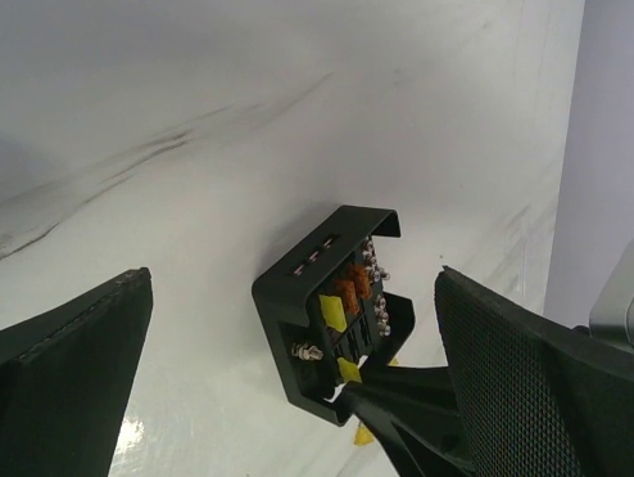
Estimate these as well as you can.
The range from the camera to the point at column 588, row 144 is 73.1 cm.
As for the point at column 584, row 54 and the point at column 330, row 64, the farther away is the point at column 584, row 54.
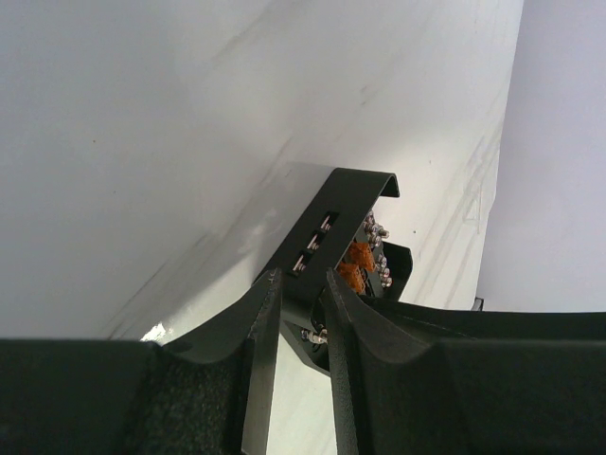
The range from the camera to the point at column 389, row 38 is 22.1 cm.
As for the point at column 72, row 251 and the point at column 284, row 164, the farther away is the point at column 284, row 164.
